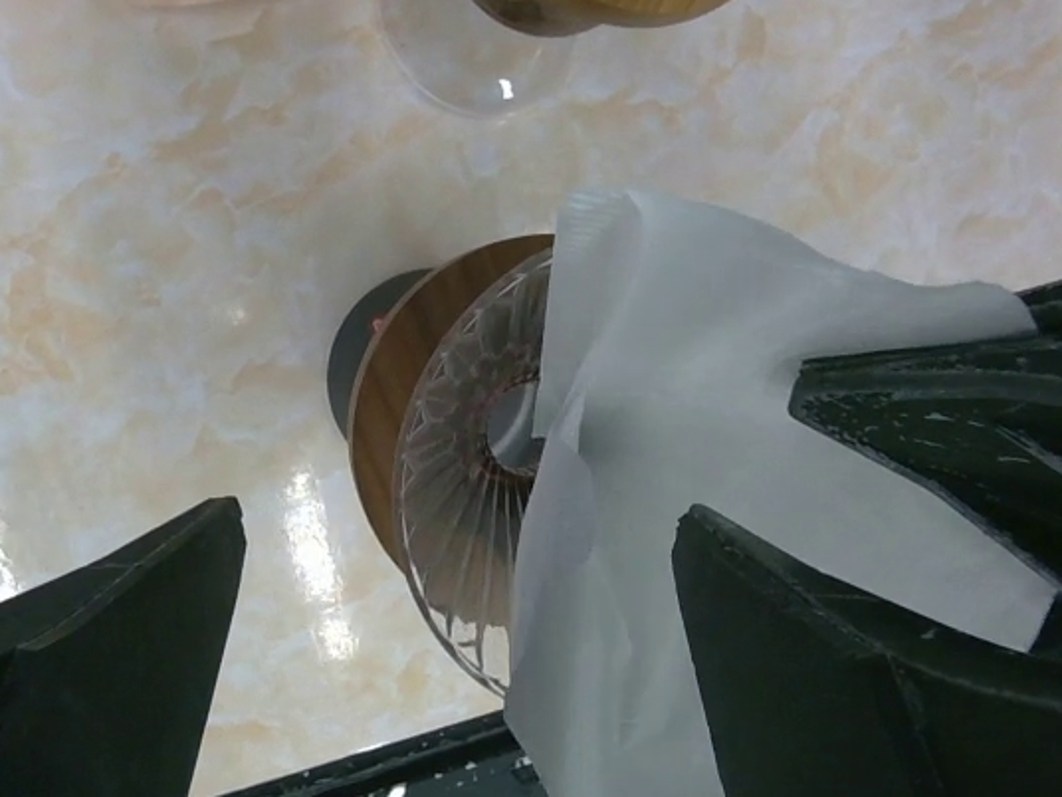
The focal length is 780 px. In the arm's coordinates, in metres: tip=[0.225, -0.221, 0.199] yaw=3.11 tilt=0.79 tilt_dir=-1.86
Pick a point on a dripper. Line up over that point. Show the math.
Dripper: pixel (468, 474)
Where the gripper would land: (351, 423)
Error right in the picture ≈ 0.013 m
Error up in the picture ≈ 0.002 m
Picture right, in the arm's axes = (cos(yaw), sin(yaw)) = (cos(3.11), sin(3.11)) = (-1.000, 0.032)
Picture up, in the arm's axes = (-sin(yaw), cos(yaw)) = (-0.032, -1.000)
Move = error right × picture right + error up × picture up = 0.013 × (-1.000, 0.032) + 0.002 × (-0.032, -1.000) = (-0.013, -0.002) m
New position = tip + move = (0.225, -0.221) + (-0.013, -0.002) = (0.212, -0.223) m
Distance to move = √((-0.013)² + (-0.002)²) = 0.013 m
Already lined up (within 0.02 m)? 0.013 < 0.02, so yes
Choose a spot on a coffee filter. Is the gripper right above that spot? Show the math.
Coffee filter: pixel (668, 518)
Where the gripper would land: (351, 423)
Error right in the picture ≈ 0.041 m
Error up in the picture ≈ 0.001 m
Picture right, in the arm's axes = (cos(yaw), sin(yaw)) = (cos(3.11), sin(3.11)) = (-1.000, 0.032)
Picture up, in the arm's axes = (-sin(yaw), cos(yaw)) = (-0.032, -1.000)
Move = error right × picture right + error up × picture up = 0.041 × (-1.000, 0.032) + 0.001 × (-0.032, -1.000) = (-0.041, 0.000) m
New position = tip + move = (0.225, -0.221) + (-0.041, 0.000) = (0.184, -0.221) m
Distance to move = √((-0.041)² + 0.000²) = 0.041 m
Lined up (within 0.02 m)? 0.041 ≥ 0.02, so no
